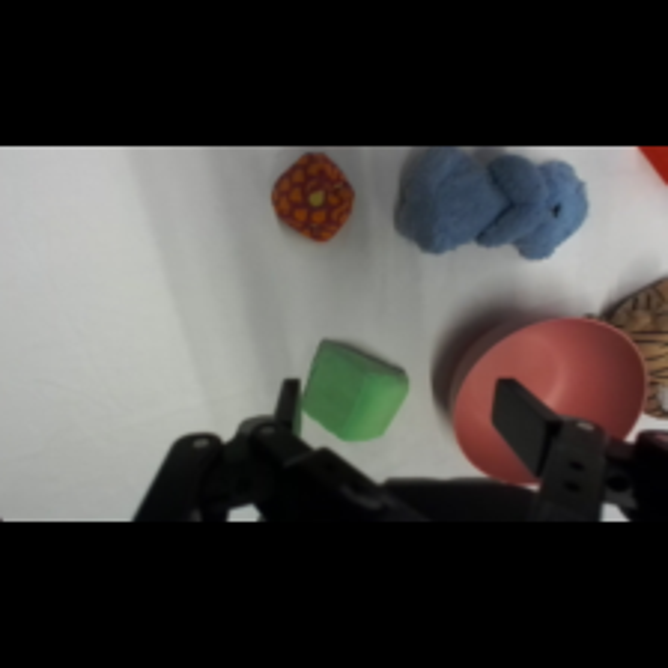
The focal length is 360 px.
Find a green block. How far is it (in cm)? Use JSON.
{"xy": [353, 395], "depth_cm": 34.1}
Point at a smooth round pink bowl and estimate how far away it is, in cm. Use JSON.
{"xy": [588, 371], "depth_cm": 35.9}
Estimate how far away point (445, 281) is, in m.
0.35
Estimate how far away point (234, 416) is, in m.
0.39
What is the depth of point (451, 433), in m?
0.41
